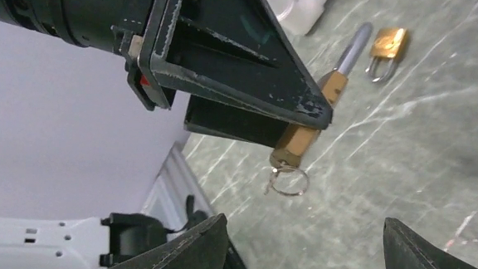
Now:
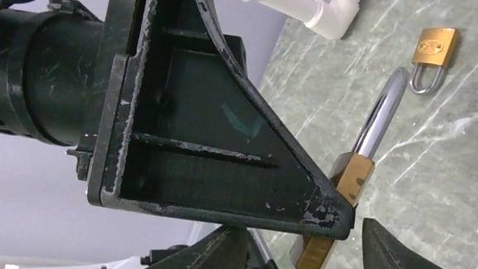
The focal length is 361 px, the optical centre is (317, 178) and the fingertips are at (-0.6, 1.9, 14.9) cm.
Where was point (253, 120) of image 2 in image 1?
[264, 31]
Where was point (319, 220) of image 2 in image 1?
[308, 111]
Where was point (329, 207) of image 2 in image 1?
[316, 103]
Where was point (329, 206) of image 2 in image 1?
[315, 102]
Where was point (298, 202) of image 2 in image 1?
[293, 96]
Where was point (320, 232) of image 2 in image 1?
[309, 121]
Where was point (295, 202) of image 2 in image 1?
[291, 96]
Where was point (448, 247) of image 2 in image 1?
[394, 206]
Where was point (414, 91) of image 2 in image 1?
[370, 80]
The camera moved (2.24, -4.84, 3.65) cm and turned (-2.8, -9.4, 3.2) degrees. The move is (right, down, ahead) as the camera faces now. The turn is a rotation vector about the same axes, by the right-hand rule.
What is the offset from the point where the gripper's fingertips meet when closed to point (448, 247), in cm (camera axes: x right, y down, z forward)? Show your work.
Match in image 1: (394, 206)
Lens distortion: small
With the camera's turn undone = (394, 206) rotated by (2.8, 9.4, -3.2) degrees = (460, 183)
Shift in y = 183 - 247 = -64 px
Pixels from centre = 183 - 178 = 5 px
Depth = (focal length × move down - pixels from centre × move ahead) / shift = (361 × (-4.84) - 5 × 3.65) / (-64) = (-1747.24 - 18.25) / (-64) = -1765.49 / (-64) = 27.6 cm
Right of the camera = (x - centre x) × depth / focal length = (448 - 317) × 27.6 / 361 = 10.0 cm
Down from the camera = (y - centre y) × depth / focal length = (247 - 178) × 27.6 / 361 = 5.3 cm
From the fingertips = (right, down, depth) - fingertips = (10.0, 5.3, 27.6) - (-0.6, 1.9, 14.9) = (10.6, 3.4, 12.7) cm
Is that point where the fingertips would close? no
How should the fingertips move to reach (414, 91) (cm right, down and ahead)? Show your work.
Match in image 1: (370, 80)
Lens distortion: small
With the camera's turn undone = (370, 80) rotated by (2.8, 9.4, -3.2) degrees = (427, 52)
Shift in y = 52 - 91 = -39 px
Pixels from centre = 52 - 178 = -126 px
Depth = (focal length × move down - pixels from centre × move ahead) / shift = (361 × (-4.84) - (-126) × 3.65) / (-39) = (-1747.24 - (-459.9)) / (-39) = -1287.34 / (-39) = 33.0 cm
Right of the camera = (x - centre x) × depth / focal length = (414 - 317) × 33.0 / 361 = 8.9 cm
Down from the camera = (y - centre y) × depth / focal length = (91 - 178) × 33.0 / 361 = -8.0 cm
From the fingertips = (right, down, depth) - fingertips = (8.9, -8.0, 33.0) - (-0.6, 1.9, 14.9) = (9.5, -9.9, 18.1) cm
Is that point where the fingertips would close? no
